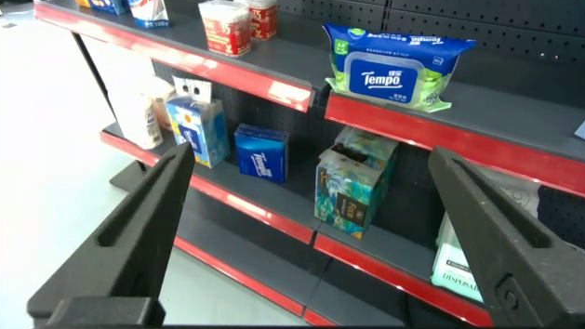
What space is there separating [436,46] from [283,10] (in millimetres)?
496

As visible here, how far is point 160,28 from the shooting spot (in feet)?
2.338

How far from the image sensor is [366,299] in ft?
3.356

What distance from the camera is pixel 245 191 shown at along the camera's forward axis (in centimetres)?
89.2

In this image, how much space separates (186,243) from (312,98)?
94.2 centimetres

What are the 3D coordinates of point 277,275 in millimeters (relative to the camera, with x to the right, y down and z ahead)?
(-56, 402, 1098)

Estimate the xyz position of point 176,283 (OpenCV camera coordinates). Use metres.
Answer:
(-0.489, 0.501, 1.264)

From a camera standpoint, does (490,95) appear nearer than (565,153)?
No

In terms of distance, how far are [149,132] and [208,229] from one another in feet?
1.503

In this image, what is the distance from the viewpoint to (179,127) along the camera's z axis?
0.928 meters

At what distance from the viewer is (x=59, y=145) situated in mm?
1925

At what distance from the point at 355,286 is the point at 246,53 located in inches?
33.33

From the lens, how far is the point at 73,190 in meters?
1.766

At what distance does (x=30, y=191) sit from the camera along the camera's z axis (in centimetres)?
173.4

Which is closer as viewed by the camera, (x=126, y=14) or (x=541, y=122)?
(x=541, y=122)

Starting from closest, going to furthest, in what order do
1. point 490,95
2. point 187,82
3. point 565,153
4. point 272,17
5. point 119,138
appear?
point 565,153 → point 490,95 → point 272,17 → point 187,82 → point 119,138

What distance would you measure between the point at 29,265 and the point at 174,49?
1457 mm

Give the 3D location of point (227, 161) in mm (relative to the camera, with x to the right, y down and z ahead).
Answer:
(-213, -10, 992)

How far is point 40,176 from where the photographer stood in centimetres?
182.5

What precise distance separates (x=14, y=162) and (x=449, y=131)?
2.364 metres

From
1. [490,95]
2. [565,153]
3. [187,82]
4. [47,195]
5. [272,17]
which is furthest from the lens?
[47,195]

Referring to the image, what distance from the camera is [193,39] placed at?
2.147ft

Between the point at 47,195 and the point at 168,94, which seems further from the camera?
the point at 47,195
